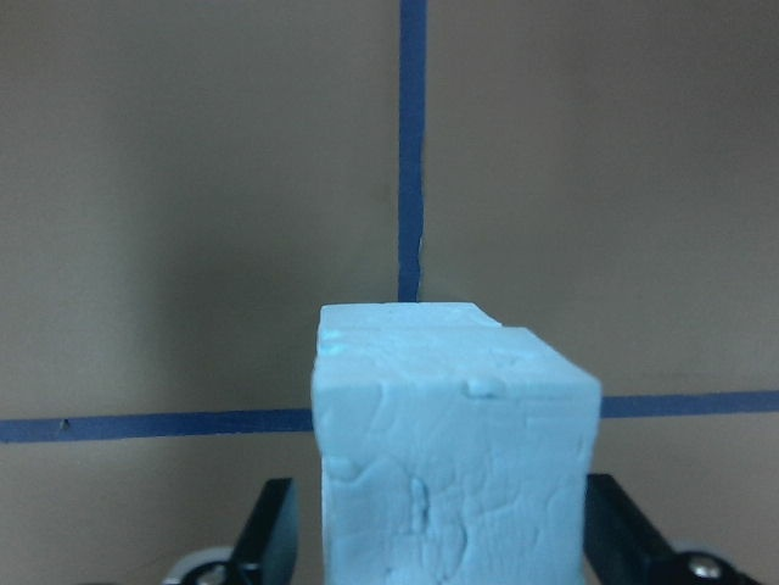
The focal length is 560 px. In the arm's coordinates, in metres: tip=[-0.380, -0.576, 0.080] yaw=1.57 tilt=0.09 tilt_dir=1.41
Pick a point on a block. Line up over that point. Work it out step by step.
Block: at (455, 425)
Spot straight below the gripper: (436, 497)
Offset right in the picture ≈ 0.001 m
Offset up in the picture ≈ 0.031 m
Picture right, in the arm's axes = (cos(yaw), sin(yaw)) = (cos(1.57), sin(1.57)) = (0.001, 1.000)
Picture up, in the arm's axes = (-sin(yaw), cos(yaw)) = (-1.000, 0.001)
Move = offset right · picture right + offset up · picture up = 0.001 · (0.001, 1.000) + 0.031 · (-1.000, 0.001) = (-0.031, 0.001) m
Goal = tip + move = (-0.380, -0.576) + (-0.031, 0.001) = (-0.411, -0.575) m
Distance to move = √((-0.031)² + 0.001²) = 0.031 m
Lined up before moving (within 0.02 m)? 0.031 ≥ 0.02, so no
